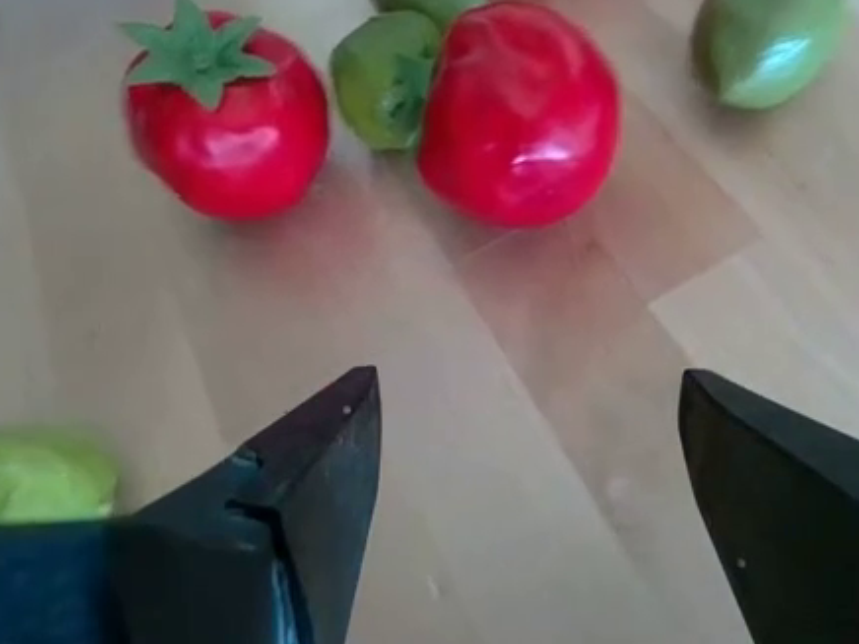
A vertical partition drawn in the image halfway between the red tomato at 523,111 and the green fruit at 773,16 splits the picture in two. Which part holds the red tomato at 523,111: left or right? -> Left
If the gripper was sweeping rightward in the camera view to line up with the green fruit at 773,16 and stopped now, which describes its error, stopped short or overshot? -> Stopped short
